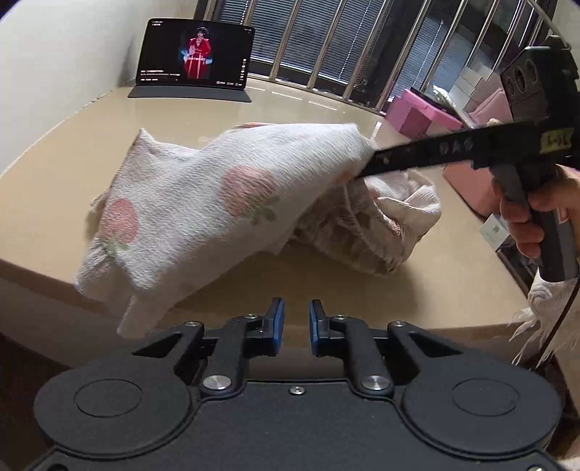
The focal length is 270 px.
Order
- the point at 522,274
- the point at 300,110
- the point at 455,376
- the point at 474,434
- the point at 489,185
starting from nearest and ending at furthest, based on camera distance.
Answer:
1. the point at 474,434
2. the point at 455,376
3. the point at 522,274
4. the point at 489,185
5. the point at 300,110

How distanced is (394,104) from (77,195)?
3.019 ft

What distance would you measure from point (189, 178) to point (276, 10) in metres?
0.832

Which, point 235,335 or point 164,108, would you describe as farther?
point 164,108

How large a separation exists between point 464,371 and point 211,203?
149 mm

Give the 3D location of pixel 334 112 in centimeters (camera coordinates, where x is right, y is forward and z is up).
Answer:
(10.3, 69.1, 35.1)

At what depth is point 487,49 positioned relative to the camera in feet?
2.172

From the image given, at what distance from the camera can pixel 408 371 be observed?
0.219ft

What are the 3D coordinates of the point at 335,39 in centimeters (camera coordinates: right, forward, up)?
(12.8, 72.3, 66.9)

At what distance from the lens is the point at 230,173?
158 mm

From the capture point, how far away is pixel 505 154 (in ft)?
0.397

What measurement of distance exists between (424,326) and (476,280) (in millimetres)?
163

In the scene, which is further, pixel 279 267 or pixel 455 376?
pixel 279 267

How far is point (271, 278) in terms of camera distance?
0.768 ft

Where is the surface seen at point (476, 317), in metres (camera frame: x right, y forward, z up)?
(0.226, 0.277, -0.100)

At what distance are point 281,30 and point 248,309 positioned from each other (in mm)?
865

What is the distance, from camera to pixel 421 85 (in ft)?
2.589

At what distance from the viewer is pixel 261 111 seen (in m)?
0.528

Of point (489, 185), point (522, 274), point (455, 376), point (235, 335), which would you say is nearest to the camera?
point (455, 376)

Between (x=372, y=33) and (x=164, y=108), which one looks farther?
(x=372, y=33)

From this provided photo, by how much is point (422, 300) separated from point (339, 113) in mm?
600

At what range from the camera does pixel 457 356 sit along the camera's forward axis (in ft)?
0.208

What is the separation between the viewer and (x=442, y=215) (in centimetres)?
44.0
